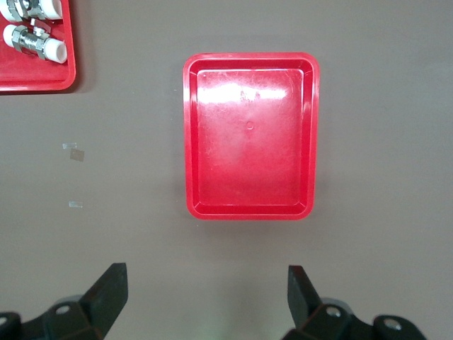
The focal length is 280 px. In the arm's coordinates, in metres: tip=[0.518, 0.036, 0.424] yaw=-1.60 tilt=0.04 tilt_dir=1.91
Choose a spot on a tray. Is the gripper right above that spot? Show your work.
Tray: pixel (250, 103)
Going straight down, the gripper lands at: (229, 172)
Offset right in the image ≈ 0.046 m
Offset up in the image ≈ 0.144 m
Image right, in the arm's axes = (cos(yaw), sin(yaw)) = (cos(-1.60), sin(-1.60)) = (-0.029, -1.000)
Image up, in the arm's axes = (-sin(yaw), cos(yaw)) = (1.000, -0.029)
Move = offset right · image right + offset up · image up = 0.046 · (-0.029, -1.000) + 0.144 · (1.000, -0.029) = (0.143, -0.050) m
Goal = tip + move = (0.518, 0.036) + (0.143, -0.050) = (0.661, -0.014) m
Distance to move = √(0.143² + (-0.050)²) = 0.151 m
Lined up (within 0.02 m)? 0.151 ≥ 0.02, so no
